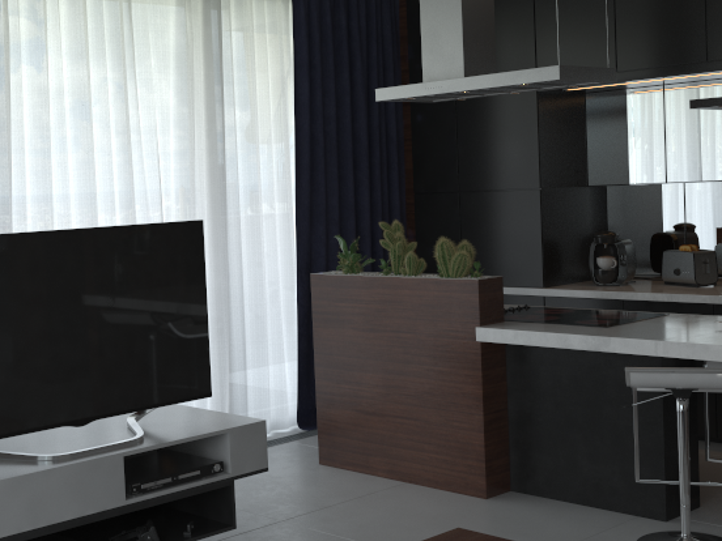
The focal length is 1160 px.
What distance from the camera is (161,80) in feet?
19.5

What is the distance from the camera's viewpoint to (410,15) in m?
7.16

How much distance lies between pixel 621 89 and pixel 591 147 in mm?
376

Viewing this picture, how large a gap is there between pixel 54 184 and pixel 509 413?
241 centimetres

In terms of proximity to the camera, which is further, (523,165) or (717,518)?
(523,165)

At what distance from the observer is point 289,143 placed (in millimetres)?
6650

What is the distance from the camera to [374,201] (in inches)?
279

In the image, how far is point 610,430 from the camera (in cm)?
490

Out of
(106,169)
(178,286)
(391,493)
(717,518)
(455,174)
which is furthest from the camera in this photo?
(455,174)

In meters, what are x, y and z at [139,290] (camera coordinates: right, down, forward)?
(-0.83, 0.08, 4.27)

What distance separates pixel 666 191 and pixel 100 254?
385cm

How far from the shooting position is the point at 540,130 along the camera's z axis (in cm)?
662

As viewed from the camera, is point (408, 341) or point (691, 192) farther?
point (691, 192)

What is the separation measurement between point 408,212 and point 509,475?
2450 mm

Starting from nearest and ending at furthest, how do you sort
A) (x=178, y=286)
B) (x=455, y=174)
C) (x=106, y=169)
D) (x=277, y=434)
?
(x=178, y=286) < (x=106, y=169) < (x=277, y=434) < (x=455, y=174)

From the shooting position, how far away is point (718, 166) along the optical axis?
21.1 ft

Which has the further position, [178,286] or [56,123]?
[56,123]

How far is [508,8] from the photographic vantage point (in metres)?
6.67

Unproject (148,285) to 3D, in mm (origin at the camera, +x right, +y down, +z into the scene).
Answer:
(-801, 57, 4305)

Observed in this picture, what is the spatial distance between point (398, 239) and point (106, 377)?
5.79ft

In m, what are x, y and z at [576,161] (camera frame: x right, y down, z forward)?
(1.24, -0.64, 6.88)

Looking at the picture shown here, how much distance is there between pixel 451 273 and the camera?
17.1 feet

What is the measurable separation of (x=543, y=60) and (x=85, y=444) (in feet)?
11.9
